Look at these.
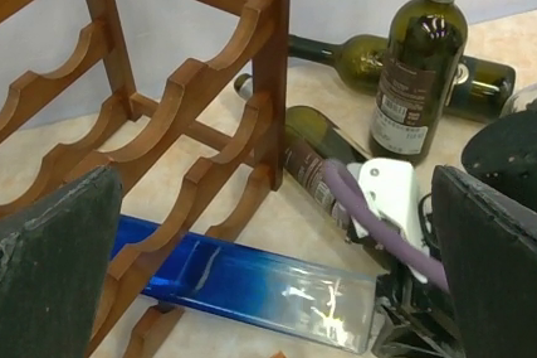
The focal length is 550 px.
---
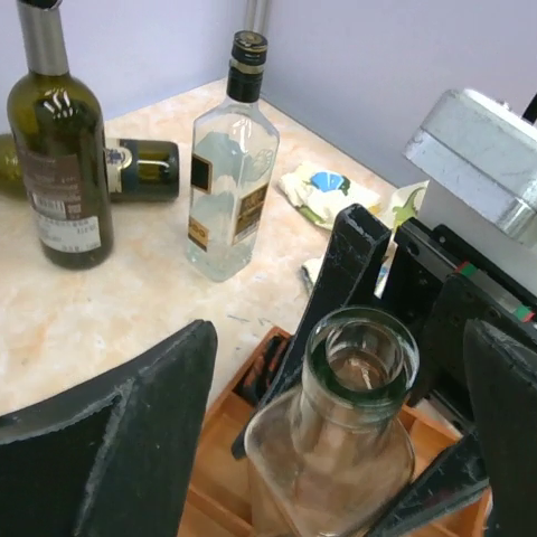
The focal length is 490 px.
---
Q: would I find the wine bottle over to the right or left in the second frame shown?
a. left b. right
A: a
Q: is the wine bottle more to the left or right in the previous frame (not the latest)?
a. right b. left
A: a
